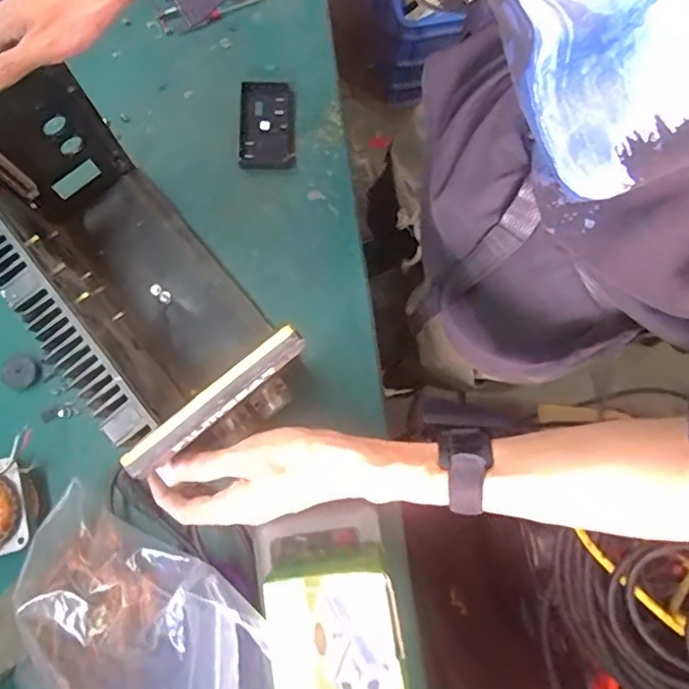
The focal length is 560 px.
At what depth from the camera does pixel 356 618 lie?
1.531ft

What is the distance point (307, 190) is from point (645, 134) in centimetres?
45.8

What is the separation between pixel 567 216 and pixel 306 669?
39.7 centimetres

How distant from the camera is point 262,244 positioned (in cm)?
66.4

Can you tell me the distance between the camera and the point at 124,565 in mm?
529

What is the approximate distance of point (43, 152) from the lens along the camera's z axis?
538mm

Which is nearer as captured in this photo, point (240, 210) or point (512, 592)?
point (240, 210)

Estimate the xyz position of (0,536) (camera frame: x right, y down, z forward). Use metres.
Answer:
(-0.334, 0.186, 0.538)

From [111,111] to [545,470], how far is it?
0.642 metres

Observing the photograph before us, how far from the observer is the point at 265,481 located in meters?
0.410

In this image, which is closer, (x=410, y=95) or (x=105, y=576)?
(x=105, y=576)

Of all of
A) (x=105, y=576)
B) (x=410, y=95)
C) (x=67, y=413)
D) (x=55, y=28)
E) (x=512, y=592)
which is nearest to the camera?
(x=55, y=28)

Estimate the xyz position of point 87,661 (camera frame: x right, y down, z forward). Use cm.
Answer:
(-23.9, 29.4, 52.7)

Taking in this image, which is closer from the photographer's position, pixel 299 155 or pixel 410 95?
pixel 299 155

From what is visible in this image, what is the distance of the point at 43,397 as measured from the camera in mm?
620

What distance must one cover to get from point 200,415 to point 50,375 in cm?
32.0

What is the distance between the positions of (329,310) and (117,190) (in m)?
0.295

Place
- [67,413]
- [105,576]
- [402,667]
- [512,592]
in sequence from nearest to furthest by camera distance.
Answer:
[402,667] < [105,576] < [67,413] < [512,592]

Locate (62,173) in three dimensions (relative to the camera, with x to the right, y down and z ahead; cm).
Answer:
(-30.5, -18.5, 58.1)

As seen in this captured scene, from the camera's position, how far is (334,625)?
0.467m

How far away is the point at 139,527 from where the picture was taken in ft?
1.979

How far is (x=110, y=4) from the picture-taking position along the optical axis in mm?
413

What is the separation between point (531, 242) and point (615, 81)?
16.8cm
